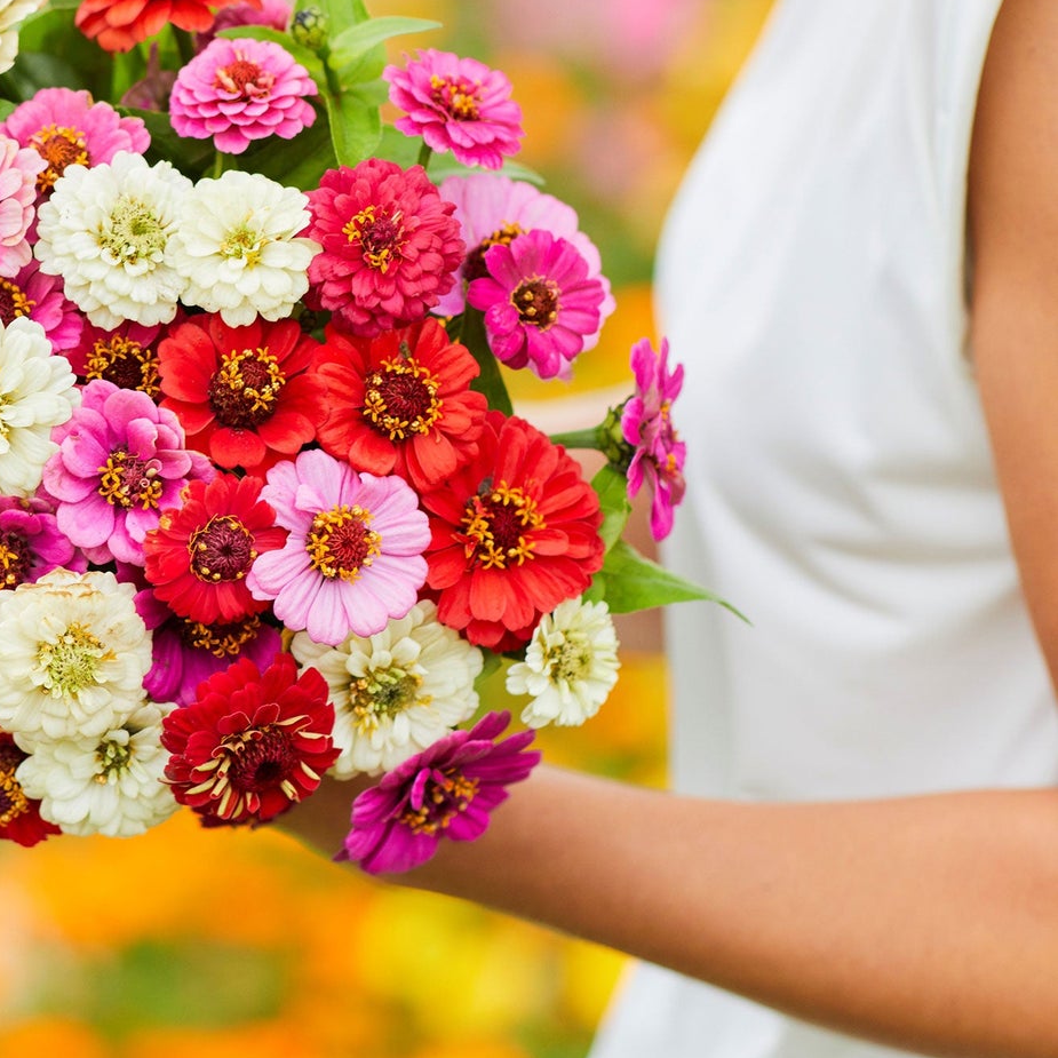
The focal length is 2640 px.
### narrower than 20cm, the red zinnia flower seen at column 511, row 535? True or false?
true

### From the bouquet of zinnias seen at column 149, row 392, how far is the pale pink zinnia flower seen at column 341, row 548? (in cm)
The bouquet of zinnias seen at column 149, row 392 and the pale pink zinnia flower seen at column 341, row 548 sit about 8.2cm from each other.

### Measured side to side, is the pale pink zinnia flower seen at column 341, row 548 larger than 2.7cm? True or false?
true

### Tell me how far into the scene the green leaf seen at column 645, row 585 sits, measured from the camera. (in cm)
The depth of the green leaf seen at column 645, row 585 is 83.5cm.

